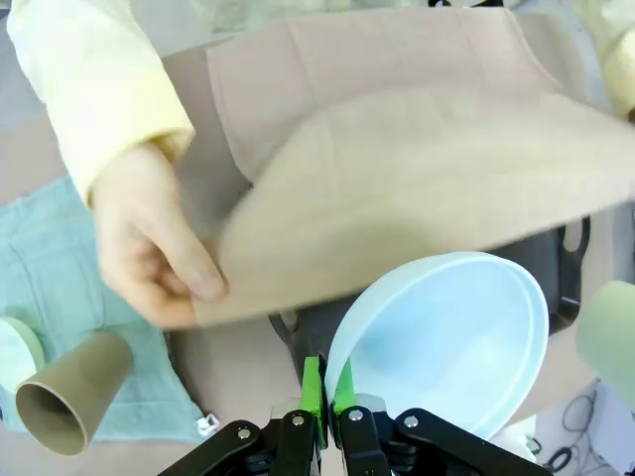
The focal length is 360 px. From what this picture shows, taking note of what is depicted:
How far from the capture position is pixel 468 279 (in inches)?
6.29

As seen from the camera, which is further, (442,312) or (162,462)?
(162,462)

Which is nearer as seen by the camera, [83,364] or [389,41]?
[83,364]

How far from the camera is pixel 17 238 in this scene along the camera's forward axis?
0.320 m

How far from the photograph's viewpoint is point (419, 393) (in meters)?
0.183

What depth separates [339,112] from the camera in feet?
1.193

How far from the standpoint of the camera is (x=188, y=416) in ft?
1.342

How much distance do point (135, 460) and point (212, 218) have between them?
37.3cm

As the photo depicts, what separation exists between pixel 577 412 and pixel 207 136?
211.4 centimetres

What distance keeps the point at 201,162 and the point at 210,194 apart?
0.119ft

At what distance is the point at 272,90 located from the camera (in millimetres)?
358

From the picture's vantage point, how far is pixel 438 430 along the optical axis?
0.338 ft

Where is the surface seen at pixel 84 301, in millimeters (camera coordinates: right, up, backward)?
(-258, -64, -348)

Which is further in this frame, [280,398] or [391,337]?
[280,398]

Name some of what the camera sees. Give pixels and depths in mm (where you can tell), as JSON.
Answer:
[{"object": "bowl wall", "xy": [446, 338], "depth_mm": 176}, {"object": "mat", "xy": [417, 178]}]

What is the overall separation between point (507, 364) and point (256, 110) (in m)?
0.326

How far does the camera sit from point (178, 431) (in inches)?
16.17

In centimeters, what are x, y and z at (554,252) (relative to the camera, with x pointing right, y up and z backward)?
(30.7, -0.9, -38.7)
